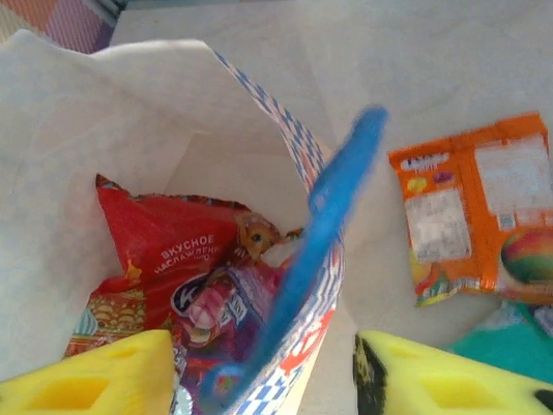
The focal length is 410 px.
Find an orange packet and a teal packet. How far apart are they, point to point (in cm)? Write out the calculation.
Orange packet: pixel (487, 233), depth: about 33.0 cm
Teal packet: pixel (507, 342), depth: about 31.2 cm
Difference in the image plane: about 8.3 cm
Depth difference = 33.0 - 31.2 = 1.8 cm
Distance = sqrt(difference in the image plane^2 + depth difference^2) = sqrt(8.3^2 + 1.8^2) = 8.5 cm
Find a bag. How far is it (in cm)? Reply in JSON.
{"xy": [161, 116], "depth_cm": 39.5}
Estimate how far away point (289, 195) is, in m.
0.460
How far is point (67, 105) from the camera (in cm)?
32.6
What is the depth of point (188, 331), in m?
0.355
